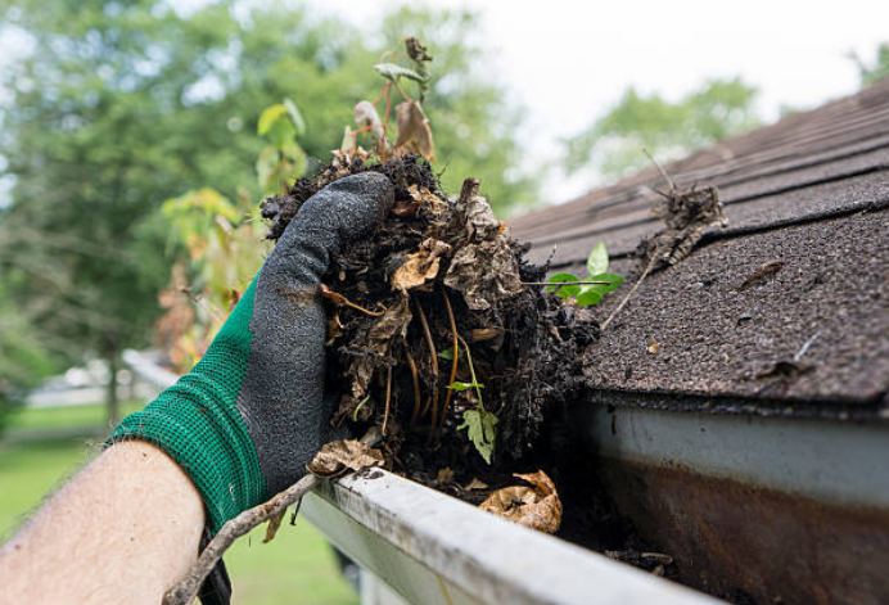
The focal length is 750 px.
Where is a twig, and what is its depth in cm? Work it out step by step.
Location: (452, 364)
Edge pixels: (438, 434), (446, 292)
Span in the image = sqrt((446 - 438)^2 + (434 - 292)^2) = 142 px
Actual span: about 6.8 cm
Depth = focal length * actual span / span in the image = 750 * 6.8 / 142 = 35.9 cm
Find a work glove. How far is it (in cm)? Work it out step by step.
Location: (264, 365)
Edge pixels: (210, 532), (359, 175)
Span in the image = sqrt((359 - 210)^2 + (532 - 175)^2) = 387 px
Actual span: about 18.3 cm
Depth = focal length * actual span / span in the image = 750 * 18.3 / 387 = 35.5 cm
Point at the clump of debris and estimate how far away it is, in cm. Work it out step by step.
Location: (442, 325)
Edge pixels: (344, 153), (517, 459)
Span in the image = sqrt((517 - 344)^2 + (459 - 153)^2) = 352 px
Actual span: about 16.9 cm
Depth = focal length * actual span / span in the image = 750 * 16.9 / 352 = 36.0 cm
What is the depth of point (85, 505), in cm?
31.6
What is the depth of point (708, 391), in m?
0.28
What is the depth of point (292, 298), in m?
0.36
